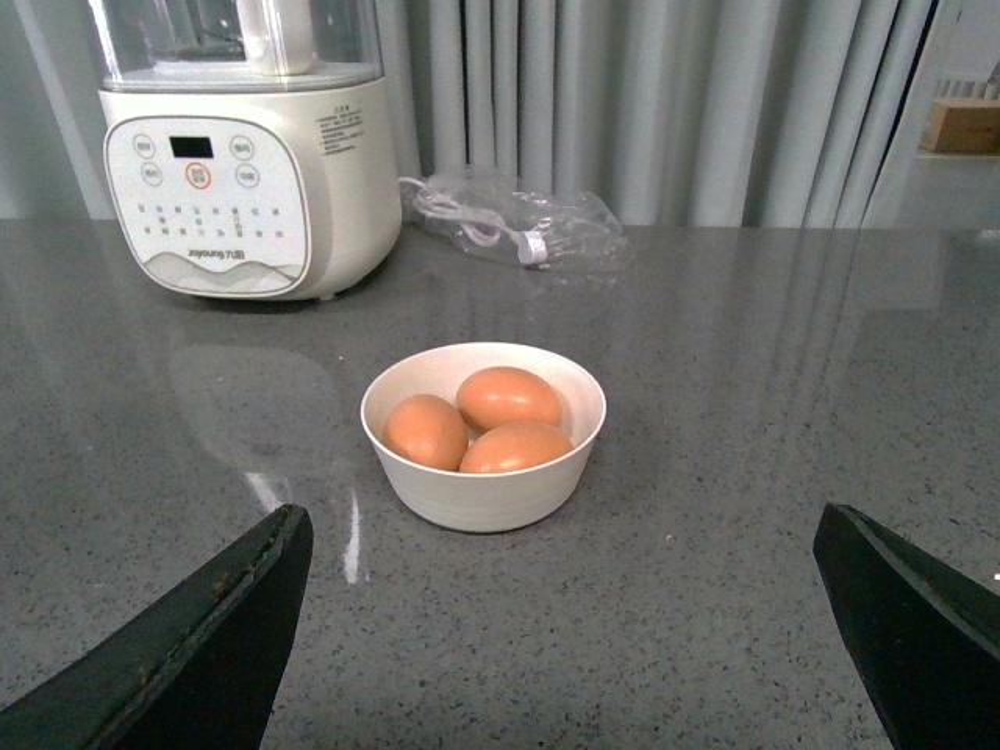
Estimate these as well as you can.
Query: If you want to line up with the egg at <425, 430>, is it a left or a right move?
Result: left
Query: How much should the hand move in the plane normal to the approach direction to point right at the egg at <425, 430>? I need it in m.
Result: left 0.044, down 0.098
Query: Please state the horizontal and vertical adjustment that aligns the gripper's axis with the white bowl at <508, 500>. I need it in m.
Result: left 0.005, down 0.110
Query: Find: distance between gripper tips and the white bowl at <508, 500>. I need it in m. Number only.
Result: 0.173
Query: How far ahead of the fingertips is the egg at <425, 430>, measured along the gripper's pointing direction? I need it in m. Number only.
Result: 0.169
